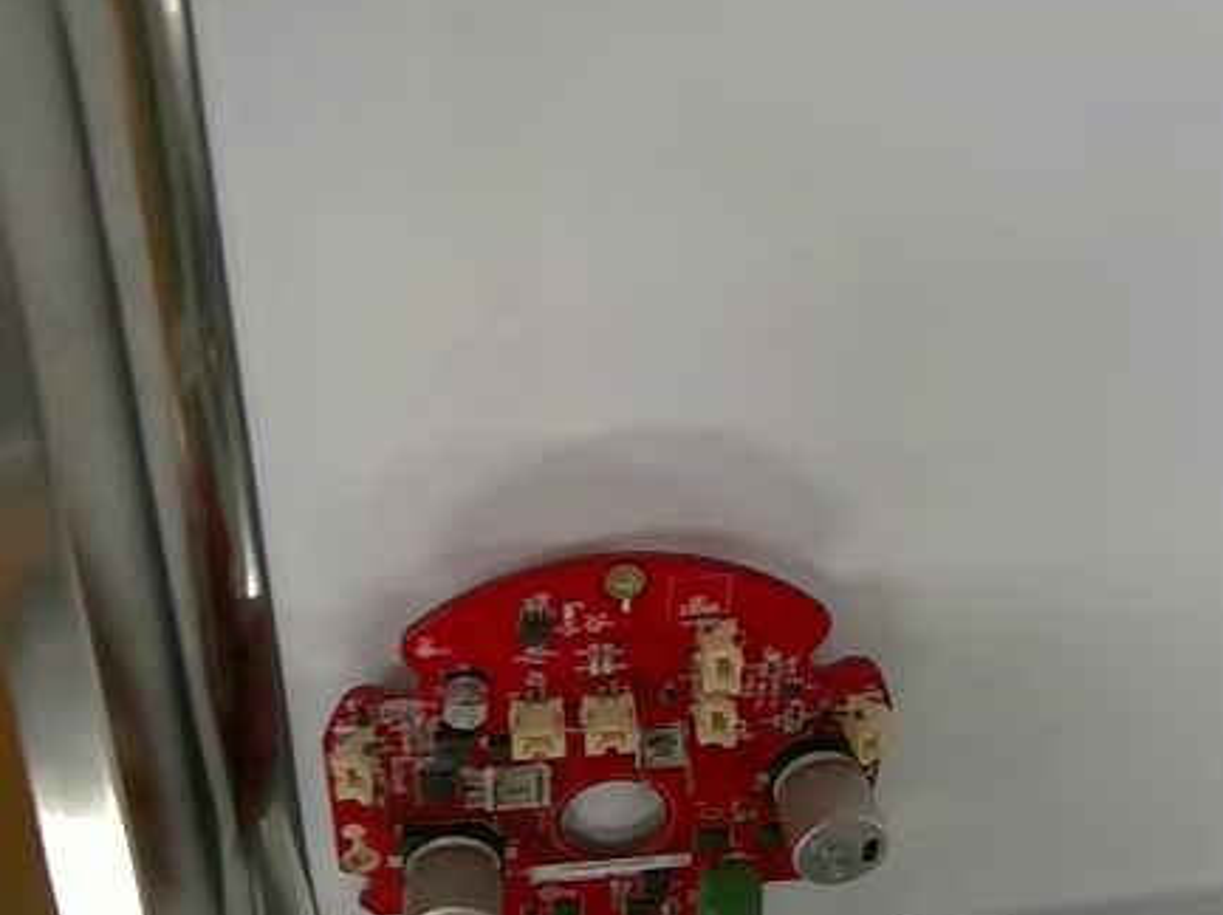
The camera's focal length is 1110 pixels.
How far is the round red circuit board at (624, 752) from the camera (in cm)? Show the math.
Actual size ≈ 8.8 cm
Edge pixels: (332, 793), (881, 718)
Size in pixels = √((881 − 332)² + (793 − 718)²) = 554 px
Distance from the camera = focal length × actual size / size in pixels = 1110 × 8.8 / 554 = 17.6 cm
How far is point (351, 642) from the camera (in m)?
0.175
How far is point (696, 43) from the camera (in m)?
0.155
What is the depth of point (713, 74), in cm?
15.7
